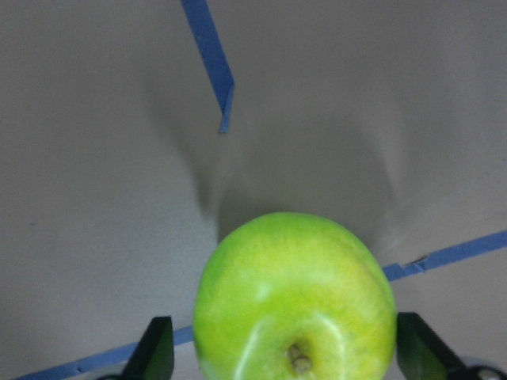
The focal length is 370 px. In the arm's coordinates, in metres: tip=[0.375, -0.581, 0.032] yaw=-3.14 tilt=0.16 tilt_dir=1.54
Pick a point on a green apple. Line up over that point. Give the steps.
Green apple: pixel (295, 302)
Where the gripper would land: (282, 323)
Gap right in the picture ~ 0.003 m
Gap up in the picture ~ 0.025 m
Picture right, in the arm's axes = (cos(yaw), sin(yaw)) = (cos(-3.14), sin(-3.14)) = (-1.000, -0.002)
Picture up, in the arm's axes = (-sin(yaw), cos(yaw)) = (0.002, -1.000)
Move = gap right * picture right + gap up * picture up = 0.003 * (-1.000, -0.002) + 0.025 * (0.002, -1.000) = (-0.003, -0.025) m
Goal = tip + move = (0.375, -0.581) + (-0.003, -0.025) = (0.372, -0.606) m
Distance to move = sqrt((-0.003)**2 + (-0.025)**2) = 0.025 m
Lined up before moving (within 0.02 m)? 0.025 >= 0.02, so no
